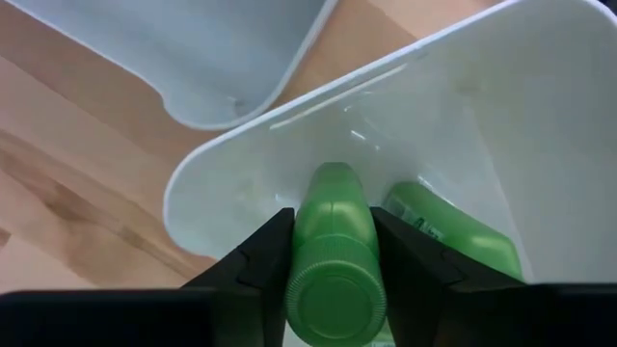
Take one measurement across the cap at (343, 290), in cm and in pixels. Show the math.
Real size ~ 2.1 cm
Edge pixels: (287, 290), (384, 290)
Apparent size = 384 - 287 = 97 px
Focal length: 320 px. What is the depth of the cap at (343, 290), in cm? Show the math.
Distance from the camera = focal length * real size / apparent size = 320 * 2.1 / 97 = 6.9 cm
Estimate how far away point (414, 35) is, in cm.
15.9
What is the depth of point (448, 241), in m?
0.096
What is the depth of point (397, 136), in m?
0.166
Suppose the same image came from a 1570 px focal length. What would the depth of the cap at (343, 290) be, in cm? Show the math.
Distance from the camera = focal length * real size / apparent size = 1570 * 2.1 / 97 = 34.0 cm
